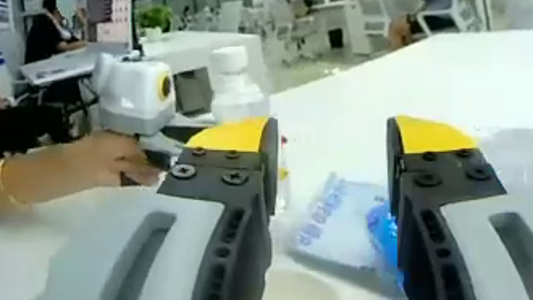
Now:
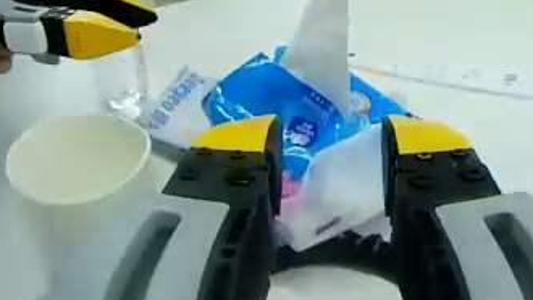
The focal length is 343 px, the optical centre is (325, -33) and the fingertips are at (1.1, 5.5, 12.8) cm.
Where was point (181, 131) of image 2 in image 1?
[337, 244]
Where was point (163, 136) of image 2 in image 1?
[319, 251]
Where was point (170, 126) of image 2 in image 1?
[324, 240]
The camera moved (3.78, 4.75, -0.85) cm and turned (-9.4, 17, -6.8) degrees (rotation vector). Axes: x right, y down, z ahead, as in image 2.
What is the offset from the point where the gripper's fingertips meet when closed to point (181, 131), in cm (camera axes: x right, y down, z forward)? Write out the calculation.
In image 1: (337, 244)
Lens distortion: too large to triangulate
Depth ≈ 23.0 cm
Right of the camera ≈ -11.3 cm
Down from the camera ≈ 13.0 cm
From the fingertips = (right, down, depth) - fingertips = (-11.3, 13.0, 23.0) - (1.1, 5.5, 12.8) = (-12.4, 7.5, 10.2) cm
If I closed now, would that point be between the fingertips? no
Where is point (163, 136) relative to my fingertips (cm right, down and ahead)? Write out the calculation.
In image 1: (319, 251)
Lens distortion: too large to triangulate
Depth ≈ 22.2 cm
Right of the camera ≈ -12.6 cm
Down from the camera ≈ 13.2 cm
From the fingertips = (right, down, depth) - fingertips = (-12.6, 13.2, 22.2) - (1.1, 5.5, 12.8) = (-13.7, 7.7, 9.4) cm
If I closed now, would that point be between the fingertips? no
